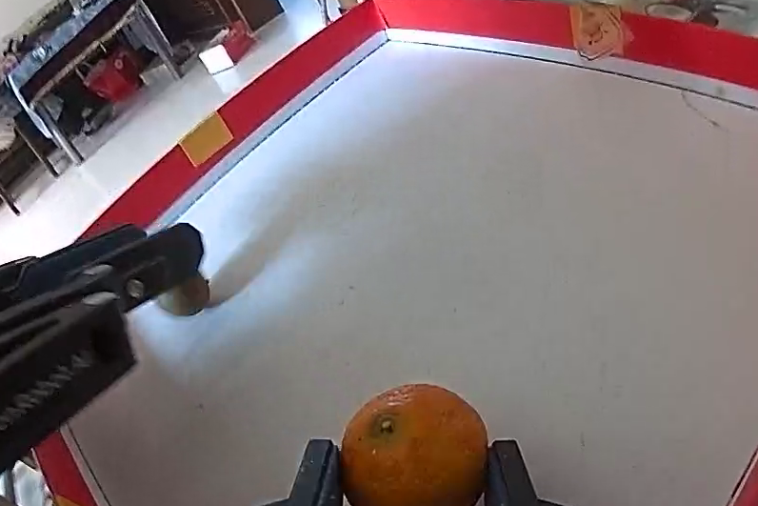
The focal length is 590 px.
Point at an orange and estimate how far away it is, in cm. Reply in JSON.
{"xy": [414, 449], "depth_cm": 10.6}
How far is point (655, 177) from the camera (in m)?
0.176
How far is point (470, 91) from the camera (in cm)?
24.1
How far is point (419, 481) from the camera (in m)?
0.105
